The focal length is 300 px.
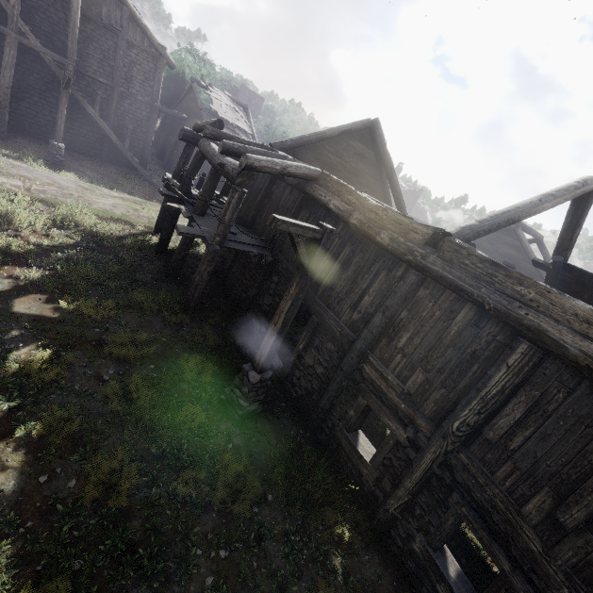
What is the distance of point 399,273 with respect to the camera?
6.68m

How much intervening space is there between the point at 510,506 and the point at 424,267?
13.6 feet

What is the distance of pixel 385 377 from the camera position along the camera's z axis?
21.1 ft

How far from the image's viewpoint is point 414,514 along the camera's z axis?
5.51 metres

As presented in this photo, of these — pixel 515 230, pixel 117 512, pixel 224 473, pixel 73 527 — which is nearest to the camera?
pixel 73 527

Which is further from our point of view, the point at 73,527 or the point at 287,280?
the point at 287,280

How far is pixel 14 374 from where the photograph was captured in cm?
560

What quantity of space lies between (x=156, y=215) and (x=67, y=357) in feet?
39.7

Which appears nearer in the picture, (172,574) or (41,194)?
(172,574)

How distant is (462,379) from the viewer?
17.6ft

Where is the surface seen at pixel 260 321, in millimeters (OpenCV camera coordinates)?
(-1216, 861, 10233)

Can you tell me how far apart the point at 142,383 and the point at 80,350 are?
1.76 m

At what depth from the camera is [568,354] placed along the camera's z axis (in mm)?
4323

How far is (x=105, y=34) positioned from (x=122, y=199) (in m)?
11.0

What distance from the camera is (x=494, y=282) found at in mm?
5208

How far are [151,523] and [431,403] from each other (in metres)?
5.12

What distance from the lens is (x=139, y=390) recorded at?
655 cm

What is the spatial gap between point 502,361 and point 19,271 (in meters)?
11.6

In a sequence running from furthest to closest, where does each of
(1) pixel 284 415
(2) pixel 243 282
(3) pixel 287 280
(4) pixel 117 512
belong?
(2) pixel 243 282 > (3) pixel 287 280 > (1) pixel 284 415 > (4) pixel 117 512

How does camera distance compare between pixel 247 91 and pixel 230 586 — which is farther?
pixel 247 91

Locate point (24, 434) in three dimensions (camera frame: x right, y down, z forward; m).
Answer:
(-4.47, 2.25, 4.91)

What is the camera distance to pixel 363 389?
6.70 m

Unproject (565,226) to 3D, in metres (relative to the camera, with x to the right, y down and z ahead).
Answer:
(8.30, -2.16, 9.37)
